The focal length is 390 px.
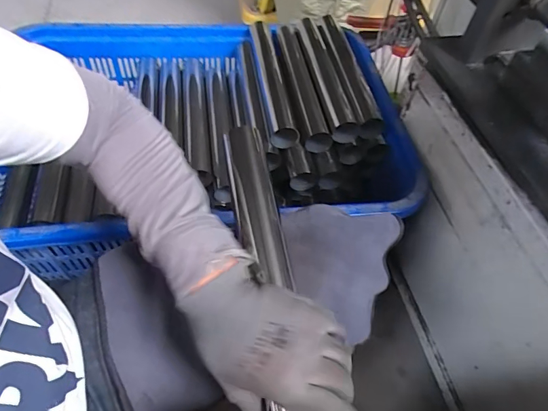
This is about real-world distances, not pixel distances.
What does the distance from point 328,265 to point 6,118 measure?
32.8 cm

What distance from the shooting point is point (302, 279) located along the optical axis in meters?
0.439

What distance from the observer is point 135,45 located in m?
0.930

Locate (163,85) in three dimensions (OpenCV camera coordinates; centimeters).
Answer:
(-26.4, -28.6, 94.3)

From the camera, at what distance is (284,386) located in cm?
30.7

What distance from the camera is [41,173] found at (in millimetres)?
746

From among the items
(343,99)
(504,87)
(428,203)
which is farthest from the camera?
(343,99)

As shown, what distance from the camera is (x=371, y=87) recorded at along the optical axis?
87.4cm

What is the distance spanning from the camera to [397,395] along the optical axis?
84.2 cm

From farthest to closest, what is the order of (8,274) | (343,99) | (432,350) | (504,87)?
(343,99) → (432,350) → (504,87) → (8,274)

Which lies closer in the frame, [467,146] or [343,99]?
[467,146]

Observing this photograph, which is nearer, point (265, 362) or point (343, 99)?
point (265, 362)

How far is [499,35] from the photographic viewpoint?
0.604 metres

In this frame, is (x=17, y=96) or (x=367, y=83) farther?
(x=367, y=83)

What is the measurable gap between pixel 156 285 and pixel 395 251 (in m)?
0.547

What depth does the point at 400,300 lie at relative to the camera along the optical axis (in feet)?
2.955

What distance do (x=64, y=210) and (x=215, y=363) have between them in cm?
57.3

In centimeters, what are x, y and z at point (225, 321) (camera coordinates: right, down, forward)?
(-3.9, 9.5, 32.2)

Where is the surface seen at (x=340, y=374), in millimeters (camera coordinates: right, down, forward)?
(55, 140, 325)

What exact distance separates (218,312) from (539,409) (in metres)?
0.591

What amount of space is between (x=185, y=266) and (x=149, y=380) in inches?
6.95

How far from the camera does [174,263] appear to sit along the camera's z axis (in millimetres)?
350

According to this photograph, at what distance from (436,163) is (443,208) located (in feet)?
0.282
